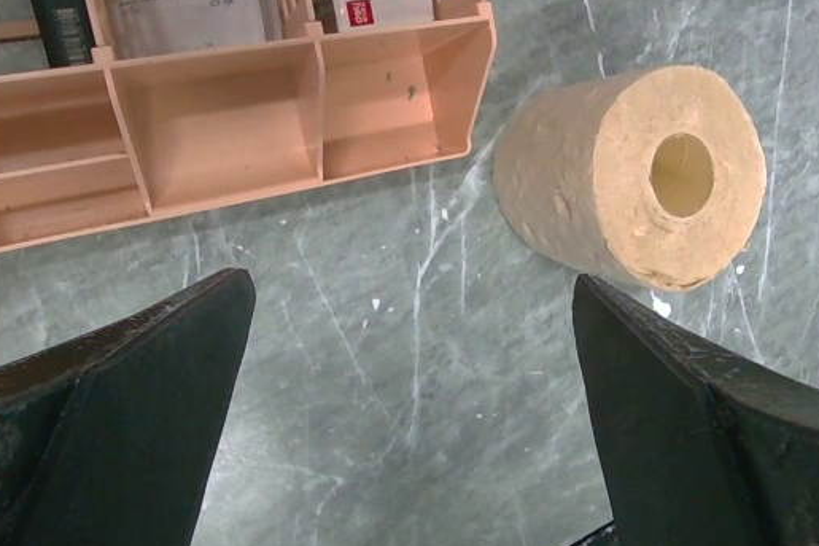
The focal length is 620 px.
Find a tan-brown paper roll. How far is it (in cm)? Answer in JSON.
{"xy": [632, 177], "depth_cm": 29.7}
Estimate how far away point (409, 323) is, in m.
0.373
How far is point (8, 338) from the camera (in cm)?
29.7
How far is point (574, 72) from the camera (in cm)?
40.7
